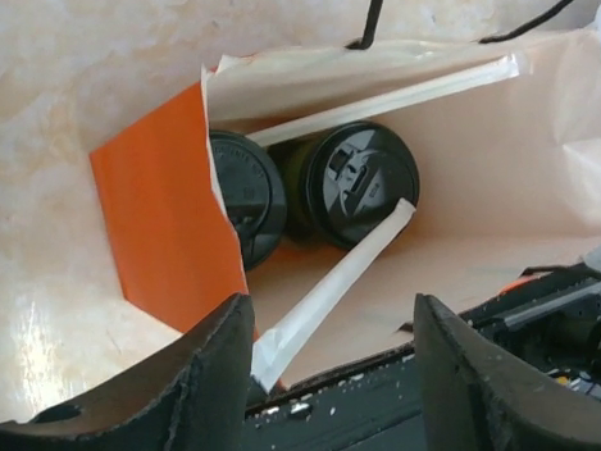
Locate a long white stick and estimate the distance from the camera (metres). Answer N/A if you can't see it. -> (337, 287), 0.233 meters
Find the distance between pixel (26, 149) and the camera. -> approx. 0.391 meters
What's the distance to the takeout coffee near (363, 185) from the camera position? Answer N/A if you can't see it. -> approx. 0.371 meters
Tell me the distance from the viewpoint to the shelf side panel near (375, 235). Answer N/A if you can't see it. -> N/A
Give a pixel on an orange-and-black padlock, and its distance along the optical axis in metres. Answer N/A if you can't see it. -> N/A
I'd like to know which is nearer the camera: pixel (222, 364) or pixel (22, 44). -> pixel (222, 364)
